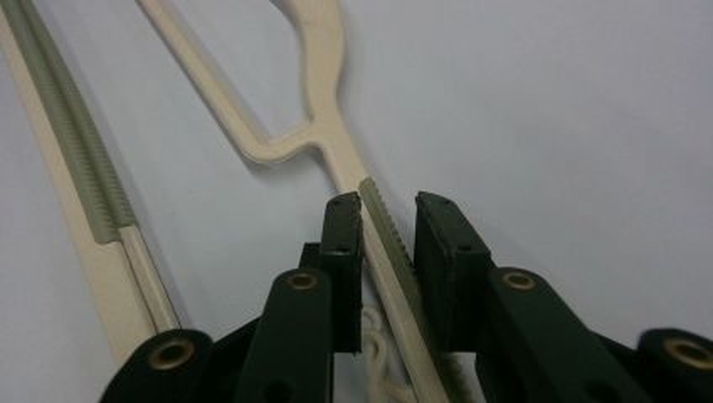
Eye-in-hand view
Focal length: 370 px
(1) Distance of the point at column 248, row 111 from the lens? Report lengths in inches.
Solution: Its depth is about 5.5 inches.
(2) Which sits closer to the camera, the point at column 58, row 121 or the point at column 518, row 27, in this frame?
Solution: Should be the point at column 58, row 121.
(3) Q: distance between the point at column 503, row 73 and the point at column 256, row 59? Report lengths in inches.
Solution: Looks like 4.0 inches.
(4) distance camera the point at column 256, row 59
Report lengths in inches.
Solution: Estimated at 6.0 inches.
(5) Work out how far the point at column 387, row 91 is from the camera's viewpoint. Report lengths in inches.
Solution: The camera is 5.7 inches from the point at column 387, row 91.
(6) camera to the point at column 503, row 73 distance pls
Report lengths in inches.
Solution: Looks like 5.8 inches.
